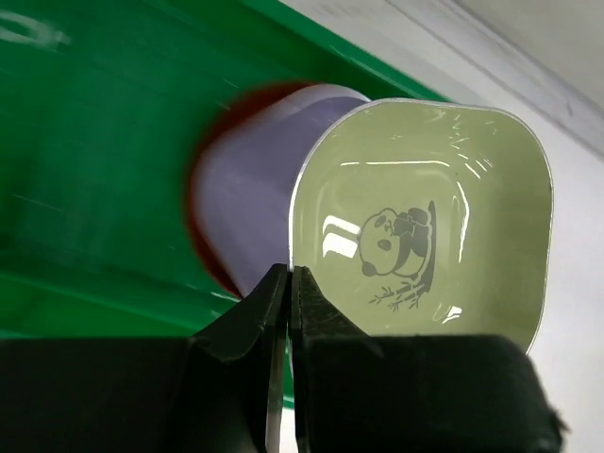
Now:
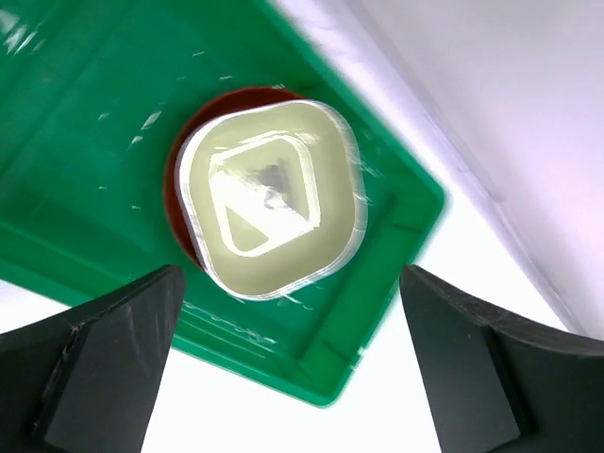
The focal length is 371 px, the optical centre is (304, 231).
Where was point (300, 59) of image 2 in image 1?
[321, 50]
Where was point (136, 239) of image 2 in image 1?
[185, 283]
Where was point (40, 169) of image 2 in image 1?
[81, 233]
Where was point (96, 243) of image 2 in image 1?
[148, 294]
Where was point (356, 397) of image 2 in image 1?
hidden
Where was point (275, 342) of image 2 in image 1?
hidden
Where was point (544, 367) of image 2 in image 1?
on the gripper
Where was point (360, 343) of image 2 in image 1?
hidden
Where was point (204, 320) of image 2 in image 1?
hidden
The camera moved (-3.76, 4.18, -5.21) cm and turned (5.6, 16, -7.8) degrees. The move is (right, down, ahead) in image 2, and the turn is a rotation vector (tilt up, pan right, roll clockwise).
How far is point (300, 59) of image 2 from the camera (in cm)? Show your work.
Same point in image 1: (321, 50)
Lens distortion: small
With the camera's turn undone = (321, 50) rotated by (-5.6, -16, 7.8) degrees = (239, 87)
Shift in x = 239 − 300 = -61 px
Pixels from centre = 239 − 304 = -65 px
Depth = (focal length × move right − pixels from centre × move ahead) / shift = (371 × (-3.76) − (-65) × (-5.21)) / (-61) = (-1394.96 − 338.65) / (-61) = -1733.61 / (-61) = 28.4 cm
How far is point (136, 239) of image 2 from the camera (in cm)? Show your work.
Same point in image 1: (185, 283)
Lens distortion: small
With the camera's turn undone = (185, 283) rotated by (-5.6, -16, 7.8) degrees = (42, 304)
Shift in x = 42 − 136 = -94 px
Pixels from centre = 42 − 304 = -262 px
Depth = (focal length × move right − pixels from centre × move ahead) / shift = (371 × (-3.76) − (-262) × (-5.21)) / (-94) = (-1394.96 − 1365.02) / (-94) = -2759.98 / (-94) = 29.4 cm
